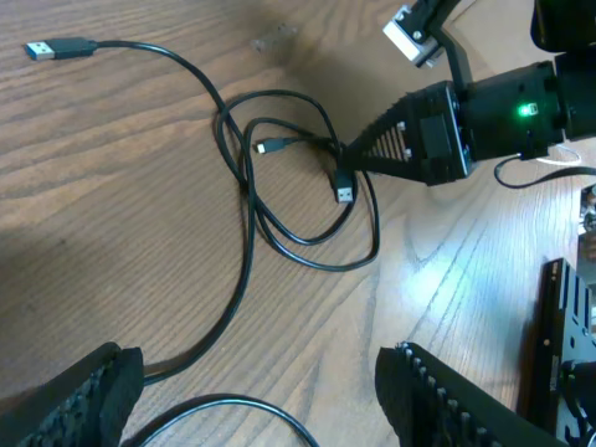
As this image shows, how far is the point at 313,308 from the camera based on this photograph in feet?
0.972

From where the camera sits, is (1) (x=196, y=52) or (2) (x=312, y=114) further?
(2) (x=312, y=114)

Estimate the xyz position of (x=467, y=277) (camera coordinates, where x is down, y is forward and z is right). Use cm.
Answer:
(5.6, 43.5, 17.4)

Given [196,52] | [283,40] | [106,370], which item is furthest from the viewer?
[283,40]

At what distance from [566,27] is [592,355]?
36.5cm

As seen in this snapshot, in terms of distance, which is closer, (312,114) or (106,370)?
(106,370)

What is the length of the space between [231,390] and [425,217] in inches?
11.19

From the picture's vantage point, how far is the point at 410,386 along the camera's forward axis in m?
0.081

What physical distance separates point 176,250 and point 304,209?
12.1 centimetres

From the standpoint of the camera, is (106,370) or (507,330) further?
(507,330)

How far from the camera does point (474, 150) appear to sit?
0.290m

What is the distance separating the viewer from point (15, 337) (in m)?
0.179

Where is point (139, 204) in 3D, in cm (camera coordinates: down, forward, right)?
(-1.2, 24.7, -10.0)

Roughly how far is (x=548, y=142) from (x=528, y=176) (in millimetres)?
438

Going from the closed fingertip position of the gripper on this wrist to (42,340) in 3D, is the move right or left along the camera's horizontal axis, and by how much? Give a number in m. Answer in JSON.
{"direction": "left", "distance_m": 0.115}

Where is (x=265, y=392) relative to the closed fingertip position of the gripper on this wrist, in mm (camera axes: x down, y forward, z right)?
(70, 151, -11)

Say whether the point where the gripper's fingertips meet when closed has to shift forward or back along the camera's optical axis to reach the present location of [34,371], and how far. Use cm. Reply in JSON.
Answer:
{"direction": "forward", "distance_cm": 8.4}

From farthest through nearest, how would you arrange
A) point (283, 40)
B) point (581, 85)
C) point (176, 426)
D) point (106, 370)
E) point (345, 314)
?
point (283, 40)
point (345, 314)
point (581, 85)
point (176, 426)
point (106, 370)

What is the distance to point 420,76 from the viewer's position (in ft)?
1.926

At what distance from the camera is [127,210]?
9.46 inches

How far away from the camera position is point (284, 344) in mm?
269

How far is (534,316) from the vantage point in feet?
1.591

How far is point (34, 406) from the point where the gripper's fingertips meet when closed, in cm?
4.8

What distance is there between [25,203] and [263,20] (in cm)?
31.0

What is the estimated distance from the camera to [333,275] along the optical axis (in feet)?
1.055

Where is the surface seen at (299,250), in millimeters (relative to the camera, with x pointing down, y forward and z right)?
(20, 312, 1)

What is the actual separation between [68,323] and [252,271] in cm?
12.0
